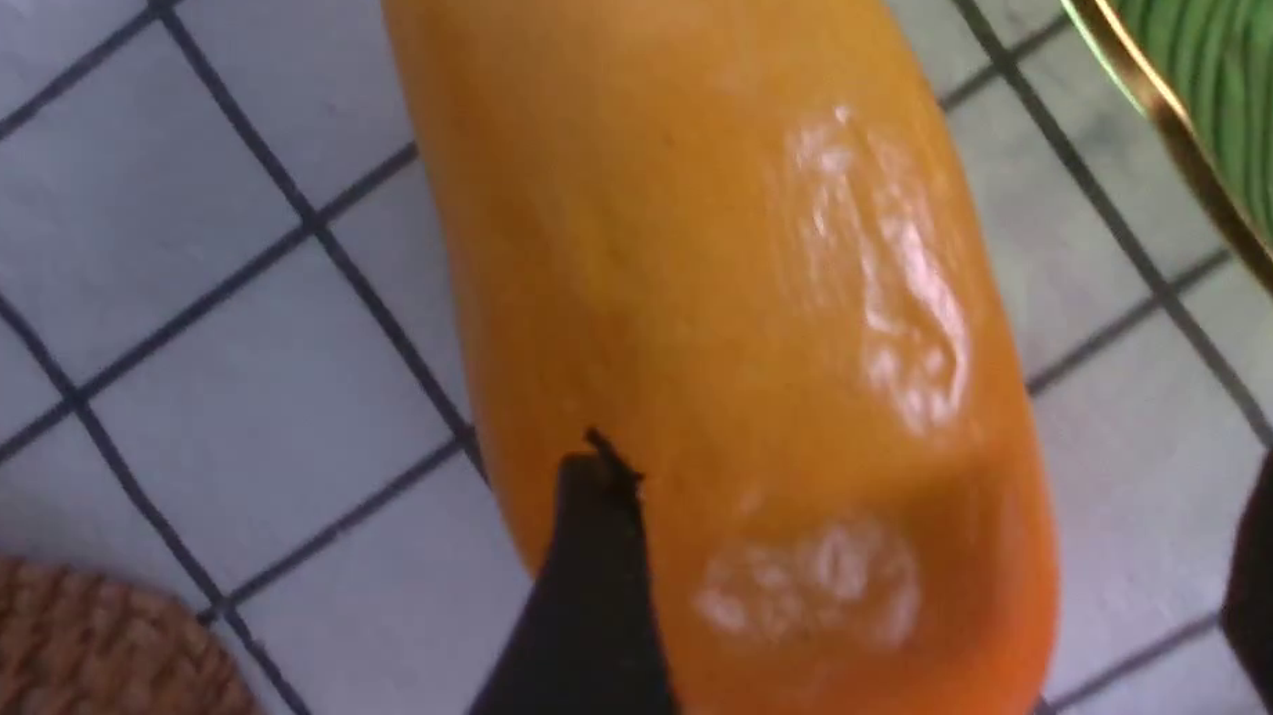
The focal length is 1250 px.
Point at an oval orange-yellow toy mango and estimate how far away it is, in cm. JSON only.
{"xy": [709, 244], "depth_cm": 12.6}
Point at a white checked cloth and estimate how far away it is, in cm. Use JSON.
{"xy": [114, 203], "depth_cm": 20.1}
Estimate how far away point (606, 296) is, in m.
0.128
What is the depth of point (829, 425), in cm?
12.7
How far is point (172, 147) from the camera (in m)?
0.199
